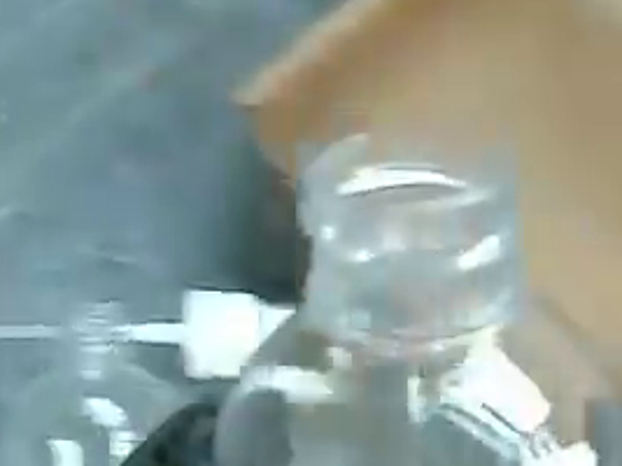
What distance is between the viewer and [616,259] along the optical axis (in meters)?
0.29

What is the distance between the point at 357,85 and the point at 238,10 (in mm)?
44

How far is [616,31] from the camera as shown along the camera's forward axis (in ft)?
1.03

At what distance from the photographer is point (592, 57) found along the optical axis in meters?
0.31

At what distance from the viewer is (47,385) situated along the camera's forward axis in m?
0.29

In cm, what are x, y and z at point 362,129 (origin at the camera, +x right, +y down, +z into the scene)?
(1.5, -3.0, 30.6)

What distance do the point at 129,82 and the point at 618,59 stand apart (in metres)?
0.14

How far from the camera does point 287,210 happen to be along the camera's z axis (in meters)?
0.30

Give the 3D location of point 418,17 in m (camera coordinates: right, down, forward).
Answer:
(0.031, -0.062, 0.302)

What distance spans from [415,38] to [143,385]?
0.13 meters

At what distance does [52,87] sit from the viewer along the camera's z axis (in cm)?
31.2

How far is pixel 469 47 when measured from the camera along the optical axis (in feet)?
1.03

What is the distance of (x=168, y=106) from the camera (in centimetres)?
31.0

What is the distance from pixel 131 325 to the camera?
0.962 feet

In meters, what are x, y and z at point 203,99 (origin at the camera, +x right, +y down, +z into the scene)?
(-0.030, -0.039, 0.311)
